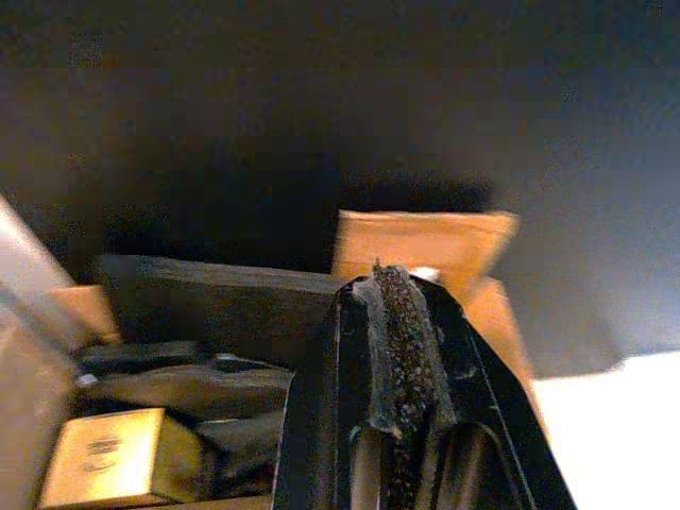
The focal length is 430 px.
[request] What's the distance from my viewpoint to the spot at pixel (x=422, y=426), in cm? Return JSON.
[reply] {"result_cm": 6.3}
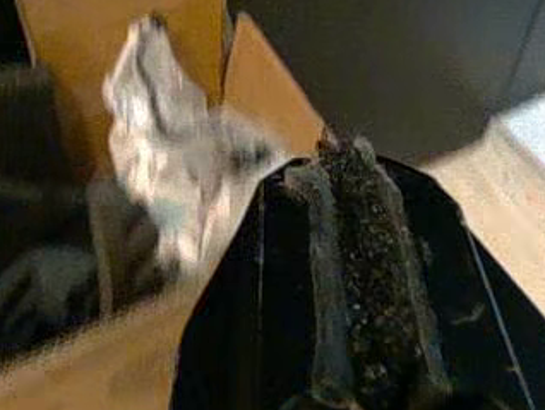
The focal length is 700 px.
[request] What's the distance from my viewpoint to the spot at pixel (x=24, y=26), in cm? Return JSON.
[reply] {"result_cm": 42.7}
